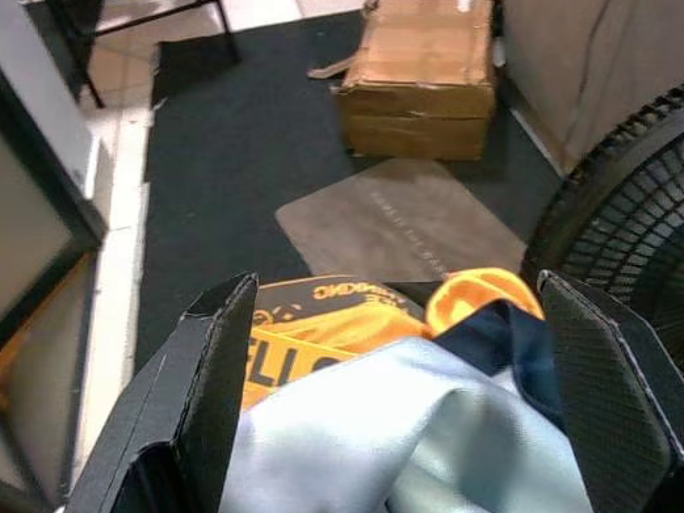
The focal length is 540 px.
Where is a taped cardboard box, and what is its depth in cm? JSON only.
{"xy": [415, 97], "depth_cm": 95.9}
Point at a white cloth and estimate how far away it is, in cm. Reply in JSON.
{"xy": [395, 442], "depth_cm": 13.7}
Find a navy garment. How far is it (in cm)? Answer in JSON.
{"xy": [500, 336], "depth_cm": 19.5}
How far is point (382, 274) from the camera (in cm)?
90.2
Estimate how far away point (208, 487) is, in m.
0.078
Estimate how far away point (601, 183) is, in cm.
32.4
